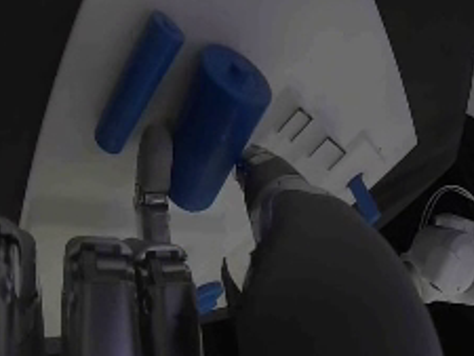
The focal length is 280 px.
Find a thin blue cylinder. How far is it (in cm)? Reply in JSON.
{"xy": [142, 81], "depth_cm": 9.3}
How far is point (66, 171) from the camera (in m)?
0.128
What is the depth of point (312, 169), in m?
0.201
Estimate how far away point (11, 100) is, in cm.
9.5
